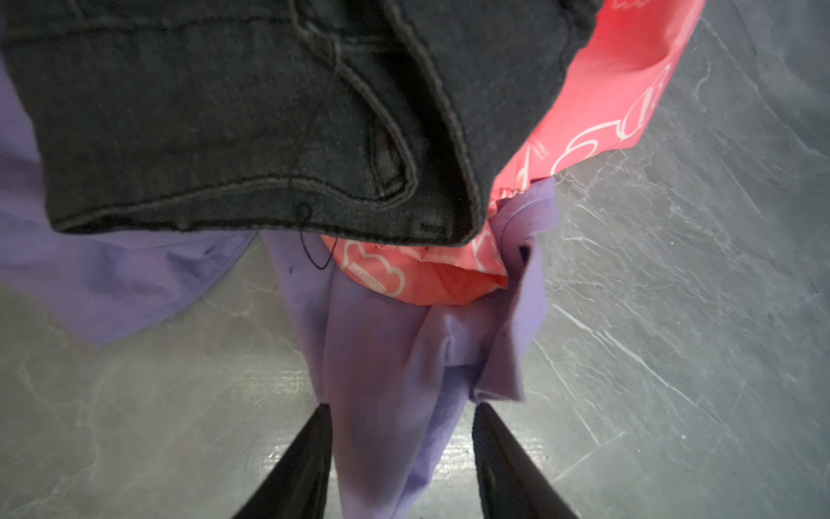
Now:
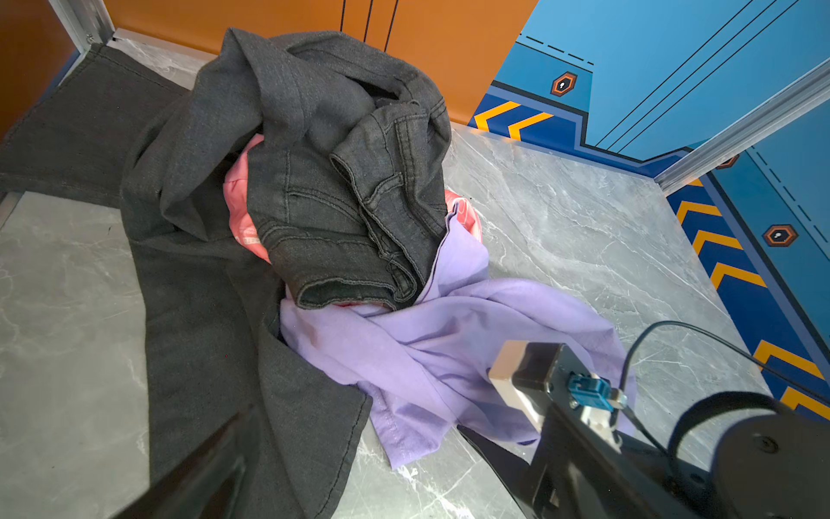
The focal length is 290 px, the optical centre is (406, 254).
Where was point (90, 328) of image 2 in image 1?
out of view
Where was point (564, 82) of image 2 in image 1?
out of view
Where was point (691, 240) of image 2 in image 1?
out of view
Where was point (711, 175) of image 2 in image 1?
out of view
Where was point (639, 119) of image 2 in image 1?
out of view
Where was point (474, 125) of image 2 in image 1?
out of view
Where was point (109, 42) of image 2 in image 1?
out of view
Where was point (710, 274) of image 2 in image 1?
out of view
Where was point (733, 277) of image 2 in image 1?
out of view
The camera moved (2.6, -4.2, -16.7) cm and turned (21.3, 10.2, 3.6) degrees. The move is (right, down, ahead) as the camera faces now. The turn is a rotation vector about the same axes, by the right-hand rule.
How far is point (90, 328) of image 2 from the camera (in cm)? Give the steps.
Same point in image 1: out of view, so can't triangulate
Depth ≈ 26.4 cm
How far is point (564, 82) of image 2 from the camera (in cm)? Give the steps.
Same point in image 1: out of view, so can't triangulate
Depth ≈ 55.0 cm
